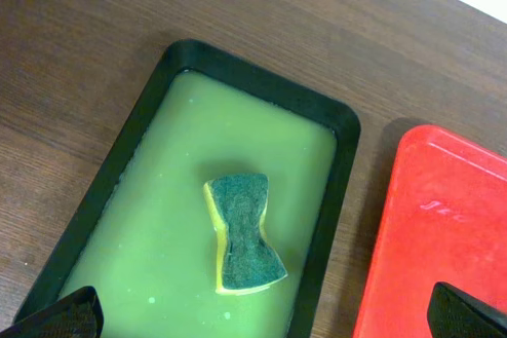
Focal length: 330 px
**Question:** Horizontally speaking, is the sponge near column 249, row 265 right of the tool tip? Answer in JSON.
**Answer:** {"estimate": false}

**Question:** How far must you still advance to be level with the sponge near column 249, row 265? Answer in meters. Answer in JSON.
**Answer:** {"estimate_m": 0.135}

